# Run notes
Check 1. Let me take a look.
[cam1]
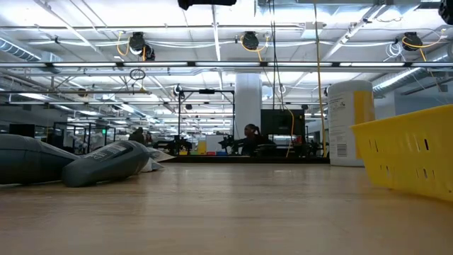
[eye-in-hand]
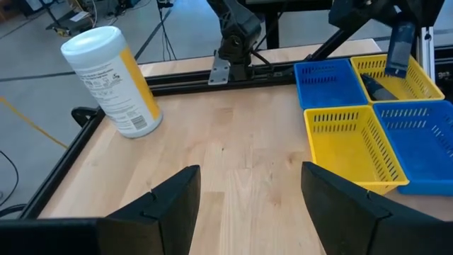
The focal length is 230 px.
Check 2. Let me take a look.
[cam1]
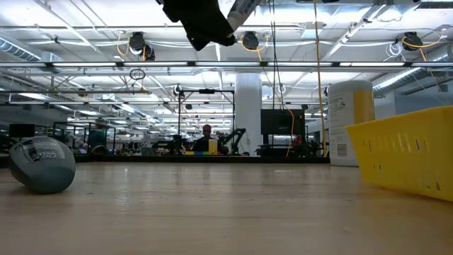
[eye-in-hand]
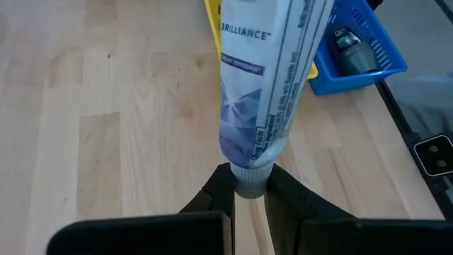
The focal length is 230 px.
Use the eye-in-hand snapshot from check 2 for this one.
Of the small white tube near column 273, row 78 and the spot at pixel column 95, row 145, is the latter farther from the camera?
Yes
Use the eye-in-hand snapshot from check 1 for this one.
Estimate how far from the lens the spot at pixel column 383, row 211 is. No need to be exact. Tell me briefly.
It's about 61 mm away.
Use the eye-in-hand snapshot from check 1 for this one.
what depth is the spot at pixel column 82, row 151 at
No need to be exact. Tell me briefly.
515 mm from the camera.
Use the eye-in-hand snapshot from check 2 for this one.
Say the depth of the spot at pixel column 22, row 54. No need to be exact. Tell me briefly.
Roughly 314 mm from the viewpoint.
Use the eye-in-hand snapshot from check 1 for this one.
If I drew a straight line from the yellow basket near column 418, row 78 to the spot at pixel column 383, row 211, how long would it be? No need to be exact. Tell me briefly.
I'd say 500 mm.
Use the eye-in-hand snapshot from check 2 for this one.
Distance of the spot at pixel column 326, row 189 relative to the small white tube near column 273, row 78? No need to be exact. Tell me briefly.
258 mm
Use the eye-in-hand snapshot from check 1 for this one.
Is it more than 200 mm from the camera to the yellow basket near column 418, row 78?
Yes
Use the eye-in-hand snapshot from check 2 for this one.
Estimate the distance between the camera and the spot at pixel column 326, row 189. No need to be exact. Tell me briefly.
Approximately 276 mm.
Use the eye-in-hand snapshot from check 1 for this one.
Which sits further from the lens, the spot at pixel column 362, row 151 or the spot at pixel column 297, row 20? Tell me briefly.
The spot at pixel column 297, row 20, it's more distant.
